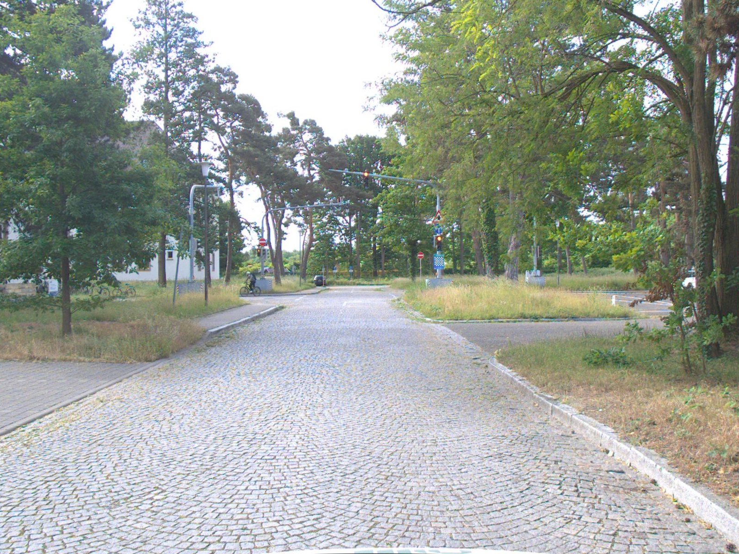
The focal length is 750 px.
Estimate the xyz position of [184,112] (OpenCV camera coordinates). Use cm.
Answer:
(-1466, -1239, 5911)

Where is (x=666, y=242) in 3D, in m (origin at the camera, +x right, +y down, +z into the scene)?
(3.77, -0.42, 9.44)

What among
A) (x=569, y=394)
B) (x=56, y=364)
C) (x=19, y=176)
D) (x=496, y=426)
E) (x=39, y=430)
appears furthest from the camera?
(x=19, y=176)

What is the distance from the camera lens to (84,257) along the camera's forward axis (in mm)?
15791

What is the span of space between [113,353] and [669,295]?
33.7 ft

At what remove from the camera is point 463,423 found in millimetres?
7727

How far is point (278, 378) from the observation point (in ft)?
36.4

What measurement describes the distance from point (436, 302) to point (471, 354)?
41.3 feet

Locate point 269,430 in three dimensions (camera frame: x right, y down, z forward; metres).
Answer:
(-0.99, 1.45, 7.40)

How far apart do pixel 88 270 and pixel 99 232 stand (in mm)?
875

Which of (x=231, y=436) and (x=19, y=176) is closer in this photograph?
(x=231, y=436)

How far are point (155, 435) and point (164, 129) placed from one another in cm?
5597

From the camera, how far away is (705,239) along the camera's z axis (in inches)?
437

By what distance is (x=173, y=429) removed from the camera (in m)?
7.58

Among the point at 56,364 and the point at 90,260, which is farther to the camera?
the point at 90,260

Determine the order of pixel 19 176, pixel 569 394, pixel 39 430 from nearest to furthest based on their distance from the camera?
1. pixel 39 430
2. pixel 569 394
3. pixel 19 176

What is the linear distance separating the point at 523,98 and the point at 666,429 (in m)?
7.37

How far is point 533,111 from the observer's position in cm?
1194

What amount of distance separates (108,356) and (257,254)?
46.3 meters

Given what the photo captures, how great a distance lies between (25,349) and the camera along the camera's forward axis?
47.3 feet

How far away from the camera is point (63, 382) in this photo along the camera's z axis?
1154 centimetres

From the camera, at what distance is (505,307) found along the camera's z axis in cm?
2476
